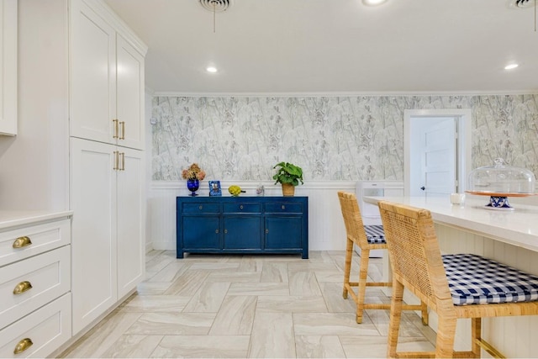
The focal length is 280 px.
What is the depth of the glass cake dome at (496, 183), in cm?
157.4
